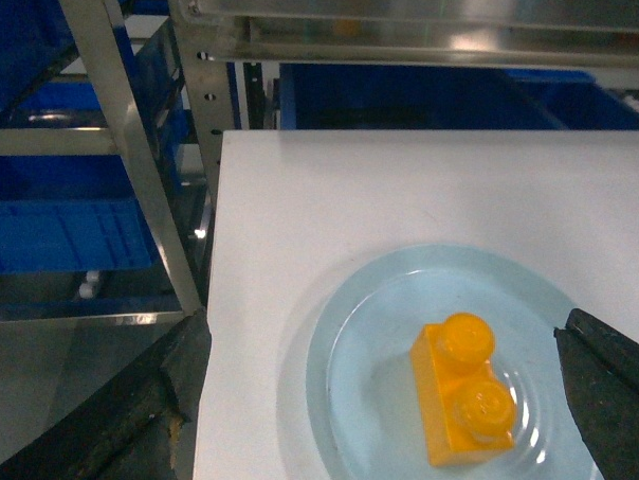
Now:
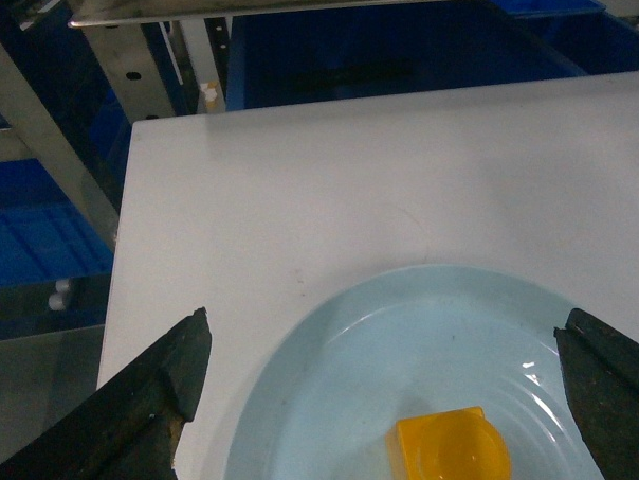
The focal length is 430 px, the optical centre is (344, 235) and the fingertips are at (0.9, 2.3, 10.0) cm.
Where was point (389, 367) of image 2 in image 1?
[412, 310]
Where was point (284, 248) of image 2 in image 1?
[337, 228]
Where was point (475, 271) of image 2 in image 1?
[476, 252]
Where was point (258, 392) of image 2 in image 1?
[325, 315]
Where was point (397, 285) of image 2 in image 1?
[419, 257]
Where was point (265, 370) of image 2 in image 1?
[330, 301]
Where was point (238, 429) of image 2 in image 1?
[313, 339]
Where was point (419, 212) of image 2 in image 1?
[434, 212]
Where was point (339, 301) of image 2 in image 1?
[378, 263]
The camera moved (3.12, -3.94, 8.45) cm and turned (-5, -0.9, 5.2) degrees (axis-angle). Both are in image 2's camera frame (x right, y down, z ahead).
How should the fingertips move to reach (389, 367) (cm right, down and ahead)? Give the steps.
Match in image 1: (412, 310)
Lens distortion: small
Corrected for the turn = (412, 310) rotated by (5, 0.9, -5.2) degrees = (423, 265)
Disparity in y = 265 - 367 = -102 px
Pixels from centre = 265 - 235 = 30 px
Depth = (focal length × move down - pixels from centre × move ahead) / disparity = (430 × (-3.94) - 30 × 8.45) / (-102) = (-1694.2 - 253.5) / (-102) = -1947.7 / (-102) = 19.1 cm
Right of the camera = (x - centre x) × depth / focal length = (389 - 344) × 19.1 / 430 = 2.0 cm
Down from the camera = (y - centre y) × depth / focal length = (367 - 235) × 19.1 / 430 = 5.9 cm
Offset = (right, down, depth) - fingertips = (2.0, 5.9, 19.1) - (0.9, 2.3, 10.0) = (1.1, 3.6, 9.1) cm
If I closed now, would that point be between the fingertips? no
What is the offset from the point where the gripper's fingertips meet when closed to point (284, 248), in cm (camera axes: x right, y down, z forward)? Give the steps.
Match in image 1: (337, 228)
Lens distortion: small
Corrected for the turn = (337, 228) rotated by (5, 0.9, -5.2) degrees = (341, 191)
Disparity in x = 341 - 284 = 57 px
Pixels from centre = 341 - 344 = -3 px
Depth = (focal length × move right - pixels from centre × move ahead) / disparity = (430 × 3.12 - (-3) × 8.45) / 57 = (1341.6 - (-25.35)) / 57 = 1366.95 / 57 = 24.0 cm
Right of the camera = (x - centre x) × depth / focal length = (284 - 344) × 24.0 / 430 = -3.3 cm
Down from the camera = (y - centre y) × depth / focal length = (248 - 235) × 24.0 / 430 = 0.7 cm
Offset = (right, down, depth) - fingertips = (-3.3, 0.7, 24.0) - (0.9, 2.3, 10.0) = (-4.2, -1.6, 14.0) cm
If I closed now, would that point be between the fingertips? no
